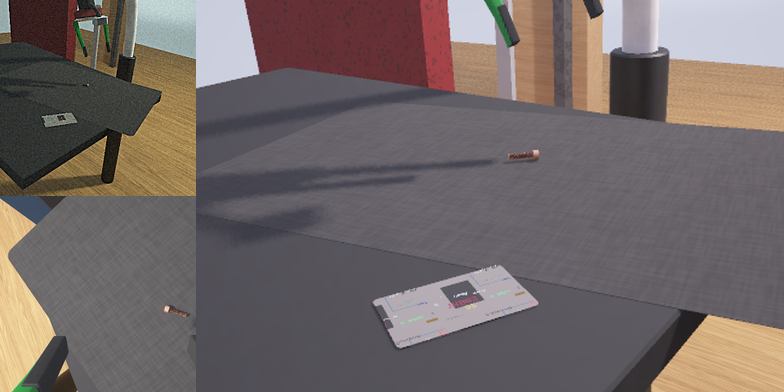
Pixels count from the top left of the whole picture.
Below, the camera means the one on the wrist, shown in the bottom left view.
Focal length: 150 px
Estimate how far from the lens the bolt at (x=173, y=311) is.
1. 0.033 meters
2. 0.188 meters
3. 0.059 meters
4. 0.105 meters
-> 2.
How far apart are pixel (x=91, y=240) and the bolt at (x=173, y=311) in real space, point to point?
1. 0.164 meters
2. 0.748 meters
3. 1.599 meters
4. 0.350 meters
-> 1.
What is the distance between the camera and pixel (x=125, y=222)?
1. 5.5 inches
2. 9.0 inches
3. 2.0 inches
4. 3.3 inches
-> 2.
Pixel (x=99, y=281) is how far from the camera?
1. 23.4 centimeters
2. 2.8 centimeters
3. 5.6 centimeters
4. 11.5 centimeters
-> 1.
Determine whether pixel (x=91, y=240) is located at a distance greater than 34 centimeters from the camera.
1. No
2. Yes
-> 1.
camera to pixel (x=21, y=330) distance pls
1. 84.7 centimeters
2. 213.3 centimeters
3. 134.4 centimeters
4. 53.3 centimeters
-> 3.
